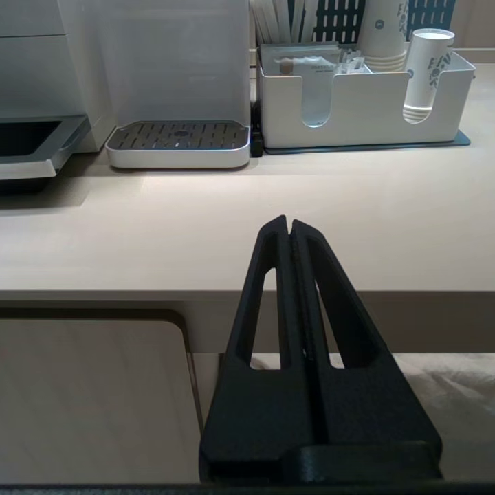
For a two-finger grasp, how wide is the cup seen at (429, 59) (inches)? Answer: 1.8 in
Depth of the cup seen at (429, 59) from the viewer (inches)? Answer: 22.5 in
